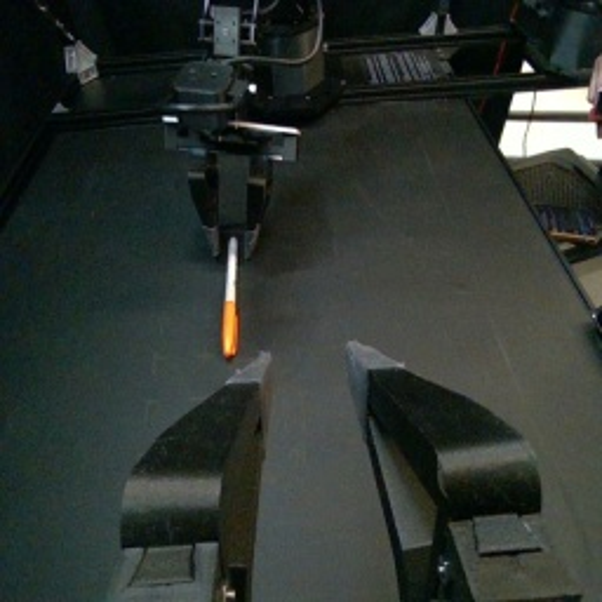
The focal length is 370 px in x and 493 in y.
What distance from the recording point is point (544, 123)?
3.370ft

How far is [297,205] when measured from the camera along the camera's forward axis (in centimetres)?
51.6

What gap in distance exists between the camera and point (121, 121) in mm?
651

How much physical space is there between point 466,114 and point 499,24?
0.968ft

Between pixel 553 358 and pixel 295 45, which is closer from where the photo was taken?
pixel 553 358

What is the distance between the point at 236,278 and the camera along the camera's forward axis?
0.424 meters

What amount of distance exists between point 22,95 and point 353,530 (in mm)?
716

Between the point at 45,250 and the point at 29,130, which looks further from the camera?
the point at 29,130

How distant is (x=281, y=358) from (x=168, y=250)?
0.202 m

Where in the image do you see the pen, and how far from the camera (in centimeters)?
(231, 302), 40.1 centimeters

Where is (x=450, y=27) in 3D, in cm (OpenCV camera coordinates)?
(31.8, -44.3, 77.2)

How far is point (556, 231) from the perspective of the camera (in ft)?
2.317

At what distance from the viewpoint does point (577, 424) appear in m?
0.340

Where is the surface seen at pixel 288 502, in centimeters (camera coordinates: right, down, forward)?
(-1.1, 12.5, 31.3)

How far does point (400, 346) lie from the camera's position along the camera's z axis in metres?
0.390

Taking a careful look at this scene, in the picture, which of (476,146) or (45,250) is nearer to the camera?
(45,250)

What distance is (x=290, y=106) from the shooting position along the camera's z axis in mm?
619

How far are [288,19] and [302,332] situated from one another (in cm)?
44.5
